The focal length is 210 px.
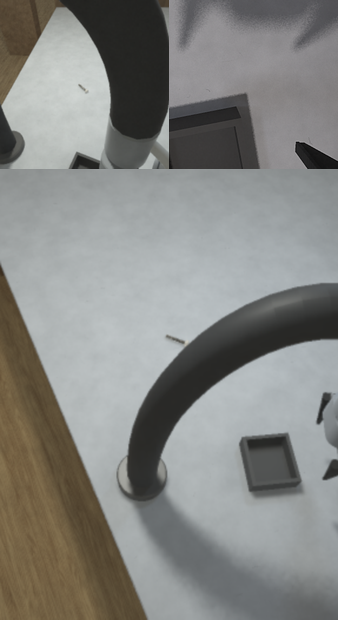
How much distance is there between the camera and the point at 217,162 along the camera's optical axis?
0.736ft

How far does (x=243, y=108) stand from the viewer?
0.222 metres

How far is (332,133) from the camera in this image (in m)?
0.249

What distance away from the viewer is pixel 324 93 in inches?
9.36

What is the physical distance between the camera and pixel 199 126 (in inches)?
7.12

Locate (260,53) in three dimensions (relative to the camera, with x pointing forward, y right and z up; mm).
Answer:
(213, 6, 32)

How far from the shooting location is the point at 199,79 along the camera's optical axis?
0.205 m

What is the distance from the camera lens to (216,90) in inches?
8.32

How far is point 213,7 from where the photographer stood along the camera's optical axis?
0.635ft

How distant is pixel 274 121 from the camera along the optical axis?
23.2 centimetres
